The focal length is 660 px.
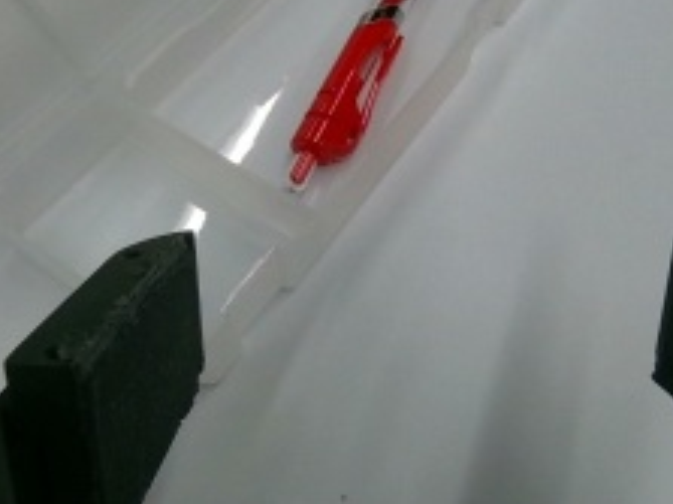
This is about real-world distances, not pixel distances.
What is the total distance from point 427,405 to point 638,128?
0.325 ft

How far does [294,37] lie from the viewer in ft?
0.655

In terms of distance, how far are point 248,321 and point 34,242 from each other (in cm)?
6.1

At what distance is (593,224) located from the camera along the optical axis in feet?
0.536

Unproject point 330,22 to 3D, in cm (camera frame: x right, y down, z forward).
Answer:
(-0.2, -7.2, 20.2)

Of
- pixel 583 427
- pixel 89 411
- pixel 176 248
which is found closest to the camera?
pixel 89 411

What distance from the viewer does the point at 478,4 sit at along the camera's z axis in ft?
0.650

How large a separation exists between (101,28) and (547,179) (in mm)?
133

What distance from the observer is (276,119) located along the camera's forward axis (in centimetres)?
18.5

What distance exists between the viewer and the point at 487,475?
13.7 cm

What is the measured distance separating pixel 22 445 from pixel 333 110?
12.3 centimetres

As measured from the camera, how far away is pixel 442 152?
0.177m

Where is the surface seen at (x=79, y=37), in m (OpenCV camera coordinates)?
(-0.071, -0.060, 0.182)

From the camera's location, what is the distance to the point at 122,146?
0.603ft

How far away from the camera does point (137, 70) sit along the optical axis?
0.197 metres

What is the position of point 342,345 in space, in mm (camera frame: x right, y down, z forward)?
(2, 22, 153)

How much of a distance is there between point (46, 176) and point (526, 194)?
0.423 ft

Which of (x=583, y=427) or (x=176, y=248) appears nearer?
(x=176, y=248)

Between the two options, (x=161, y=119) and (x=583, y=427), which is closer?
(x=583, y=427)

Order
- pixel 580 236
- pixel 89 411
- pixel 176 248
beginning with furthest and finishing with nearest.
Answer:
pixel 580 236 > pixel 176 248 > pixel 89 411

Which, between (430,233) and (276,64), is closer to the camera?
(430,233)

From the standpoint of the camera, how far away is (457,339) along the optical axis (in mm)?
152

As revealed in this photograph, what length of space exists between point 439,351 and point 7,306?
0.105 metres
